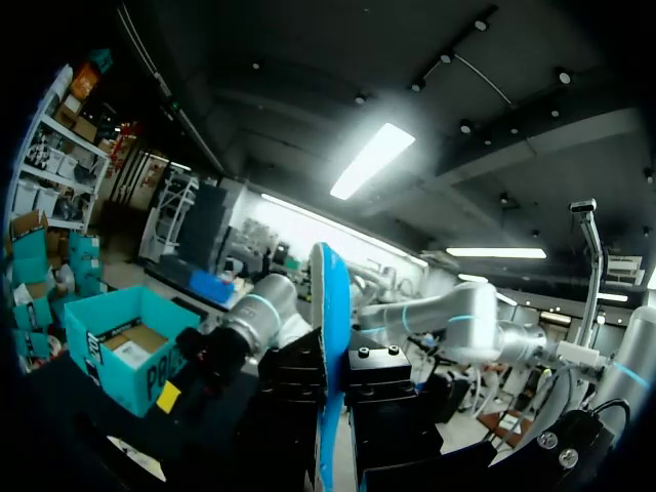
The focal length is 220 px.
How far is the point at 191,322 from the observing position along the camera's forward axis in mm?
604

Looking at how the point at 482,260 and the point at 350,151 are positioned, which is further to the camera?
the point at 482,260

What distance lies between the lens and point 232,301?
1.468m

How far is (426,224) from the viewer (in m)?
4.257

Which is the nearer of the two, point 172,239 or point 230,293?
point 230,293

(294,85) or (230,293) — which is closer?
(230,293)

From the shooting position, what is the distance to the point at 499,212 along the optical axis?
2764mm

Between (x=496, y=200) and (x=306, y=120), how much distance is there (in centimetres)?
299.6

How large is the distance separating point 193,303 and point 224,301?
9.47 inches

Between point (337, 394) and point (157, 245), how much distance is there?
5009 mm

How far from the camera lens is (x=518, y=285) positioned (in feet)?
14.343

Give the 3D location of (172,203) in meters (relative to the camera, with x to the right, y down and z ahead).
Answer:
(-3.392, -1.020, 3.541)

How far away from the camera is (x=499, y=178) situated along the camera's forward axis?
211.8cm

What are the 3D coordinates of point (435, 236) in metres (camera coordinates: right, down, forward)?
(2.326, -0.363, 4.626)

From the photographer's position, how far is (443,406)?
1530 mm

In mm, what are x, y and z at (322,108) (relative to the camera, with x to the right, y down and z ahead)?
(-146, -1757, 2226)

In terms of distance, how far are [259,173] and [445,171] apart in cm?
380.1

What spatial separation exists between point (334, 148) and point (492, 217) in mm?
2671

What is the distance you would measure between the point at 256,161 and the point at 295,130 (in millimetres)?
1956

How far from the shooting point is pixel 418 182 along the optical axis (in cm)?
272.9

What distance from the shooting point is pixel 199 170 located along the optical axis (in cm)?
403.4

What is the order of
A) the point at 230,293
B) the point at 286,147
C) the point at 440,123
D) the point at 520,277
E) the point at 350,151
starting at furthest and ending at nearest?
the point at 520,277, the point at 286,147, the point at 350,151, the point at 440,123, the point at 230,293

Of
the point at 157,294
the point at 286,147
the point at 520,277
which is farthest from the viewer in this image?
the point at 520,277
